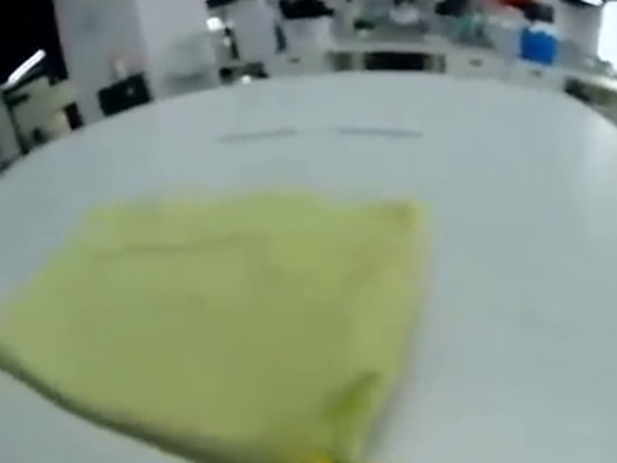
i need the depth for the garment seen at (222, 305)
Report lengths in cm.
19.7 centimetres, roughly.
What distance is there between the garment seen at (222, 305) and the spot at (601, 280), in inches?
Straight line: 9.9 inches.
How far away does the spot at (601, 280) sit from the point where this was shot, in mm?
I'd estimate 177 millimetres.
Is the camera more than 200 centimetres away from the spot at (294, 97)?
Nope
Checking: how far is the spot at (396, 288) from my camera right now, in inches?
Around 7.4 inches.
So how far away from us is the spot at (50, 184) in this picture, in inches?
That's 23.7 inches.
